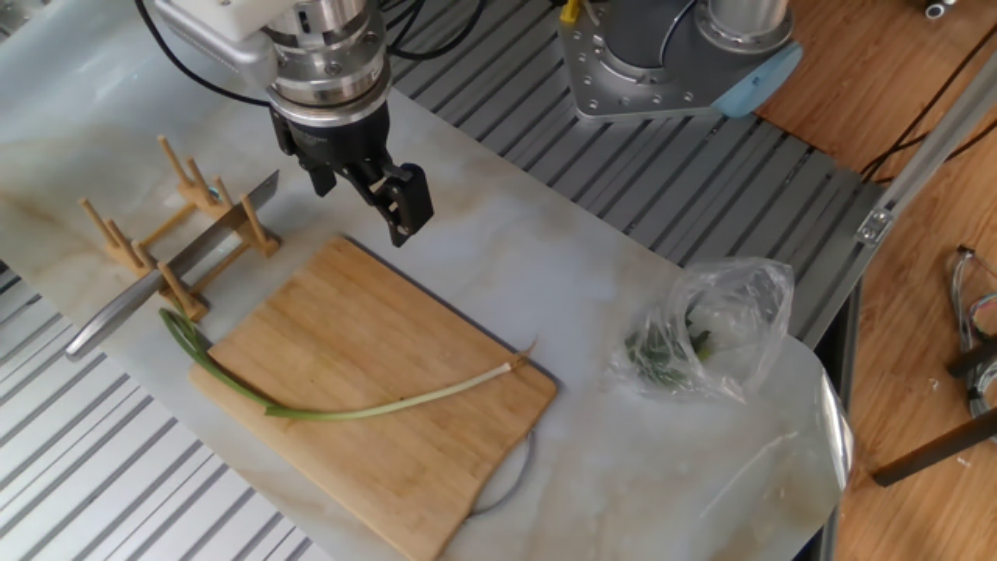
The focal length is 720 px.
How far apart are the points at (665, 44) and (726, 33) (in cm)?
10.2
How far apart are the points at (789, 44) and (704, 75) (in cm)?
10.0
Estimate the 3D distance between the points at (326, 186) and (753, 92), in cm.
52.3
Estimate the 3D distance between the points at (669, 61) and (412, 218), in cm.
51.4
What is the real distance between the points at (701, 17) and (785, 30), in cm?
9.6
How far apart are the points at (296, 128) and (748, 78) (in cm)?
57.0
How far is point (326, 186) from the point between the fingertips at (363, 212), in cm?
4.4
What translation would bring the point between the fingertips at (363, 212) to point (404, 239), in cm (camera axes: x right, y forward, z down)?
4.1, -3.3, 2.6
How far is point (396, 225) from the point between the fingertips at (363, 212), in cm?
7.1
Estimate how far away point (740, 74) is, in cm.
85.5
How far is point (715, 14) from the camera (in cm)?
81.9
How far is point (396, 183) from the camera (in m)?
0.536
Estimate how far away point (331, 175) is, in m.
0.652
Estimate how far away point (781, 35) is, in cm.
82.5
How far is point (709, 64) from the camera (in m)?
0.868
